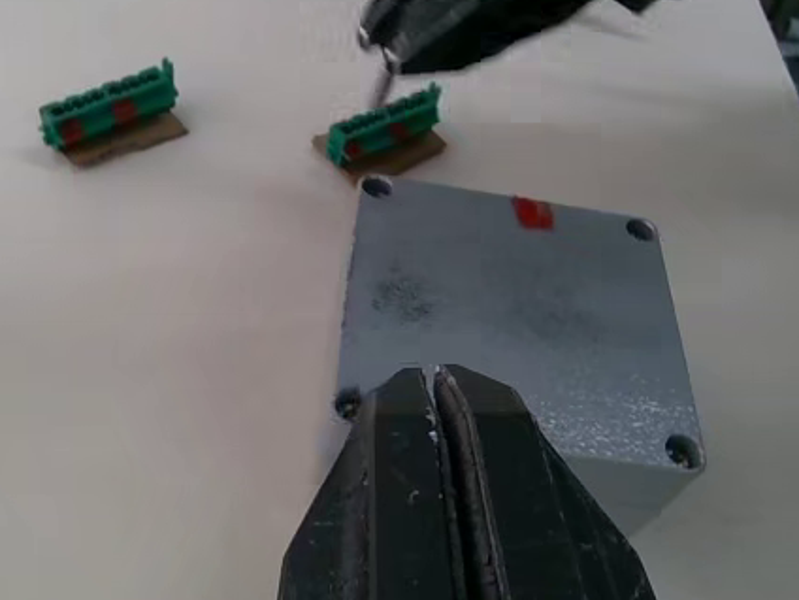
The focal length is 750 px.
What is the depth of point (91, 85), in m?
0.256
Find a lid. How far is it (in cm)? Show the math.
Pixel: (513, 285)
Edge pixels: (346, 296), (681, 349)
Span in the image = sqrt((681 - 346)^2 + (349 - 296)^2) = 339 px
Real span ≈ 7.3 cm
Depth = focal length * real span / span in the image = 750 * 7.3 / 339 = 16.2 cm
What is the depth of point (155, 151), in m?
0.242
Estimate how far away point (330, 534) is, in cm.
6.6
